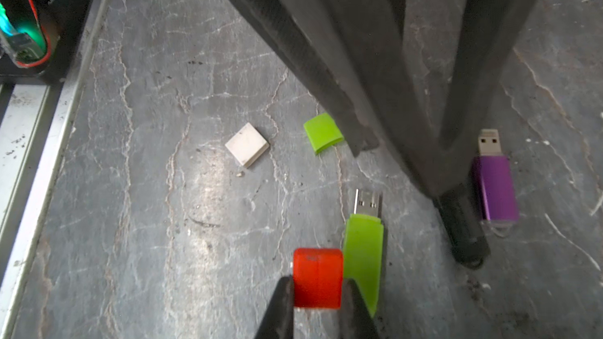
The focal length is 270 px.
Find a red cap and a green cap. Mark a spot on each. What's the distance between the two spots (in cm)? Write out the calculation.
Red cap: at (318, 279), depth ≈ 9.1 cm
Green cap: at (324, 133), depth ≈ 15.0 cm
Difference in the image plane ≈ 4.6 cm
Depth difference = 15.0 - 9.1 = 5.9 cm
Distance = √(difference in the image plane² + depth difference²) = √(4.6² + 5.9²) = 7.5 cm
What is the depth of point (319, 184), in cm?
14.9
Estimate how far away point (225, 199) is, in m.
0.15
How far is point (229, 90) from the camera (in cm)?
16.6
